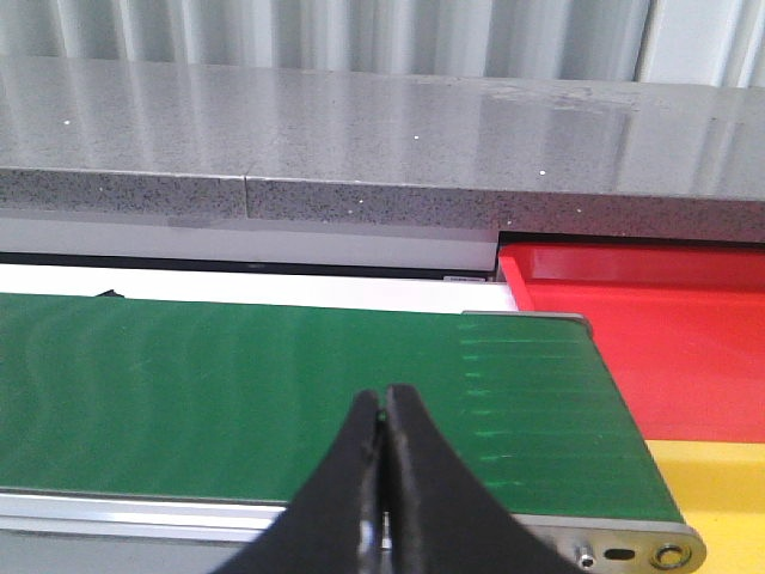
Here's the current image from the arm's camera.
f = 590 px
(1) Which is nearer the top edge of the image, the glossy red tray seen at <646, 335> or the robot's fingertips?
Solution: the glossy red tray seen at <646, 335>
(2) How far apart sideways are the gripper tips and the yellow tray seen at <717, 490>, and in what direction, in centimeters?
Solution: 17.6 centimeters right
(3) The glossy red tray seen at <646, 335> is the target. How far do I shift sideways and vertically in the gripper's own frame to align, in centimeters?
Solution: 20.7 centimeters right, 14.1 centimeters down
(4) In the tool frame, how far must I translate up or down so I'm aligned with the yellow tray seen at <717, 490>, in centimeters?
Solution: 14.9 centimeters down
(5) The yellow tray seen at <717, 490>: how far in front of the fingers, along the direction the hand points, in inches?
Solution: 6.3 inches
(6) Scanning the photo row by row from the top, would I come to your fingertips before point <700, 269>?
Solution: no
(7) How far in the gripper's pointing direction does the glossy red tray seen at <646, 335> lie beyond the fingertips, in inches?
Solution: 12.9 inches
